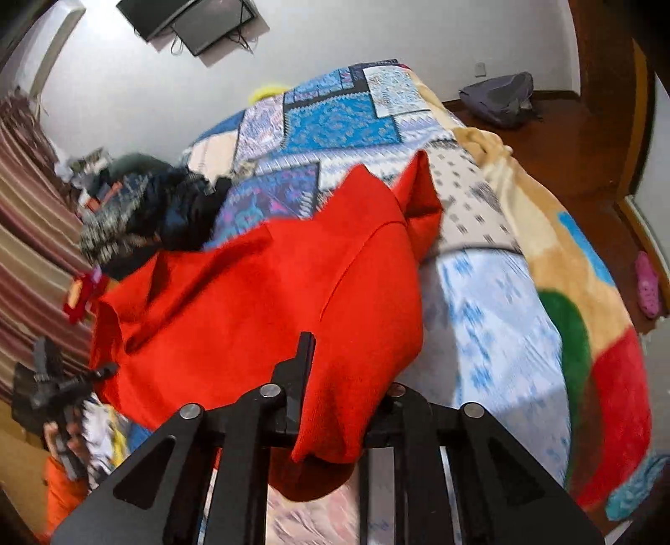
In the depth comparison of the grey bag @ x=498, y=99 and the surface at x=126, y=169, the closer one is the grey bag @ x=498, y=99.
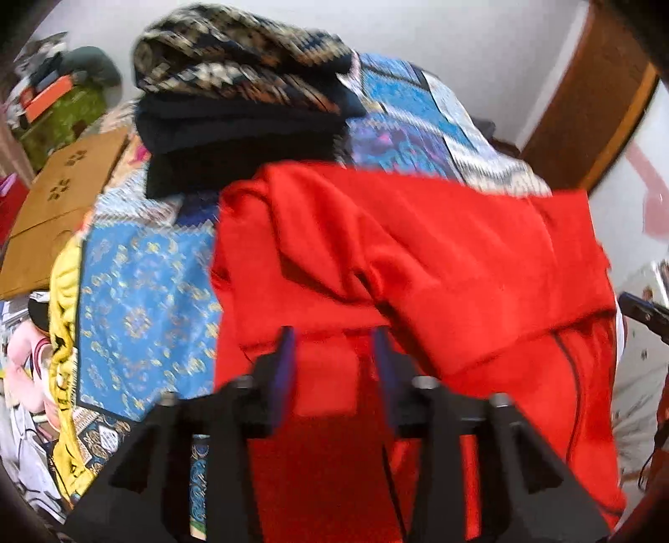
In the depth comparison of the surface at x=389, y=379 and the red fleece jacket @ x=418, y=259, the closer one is the surface at x=389, y=379.
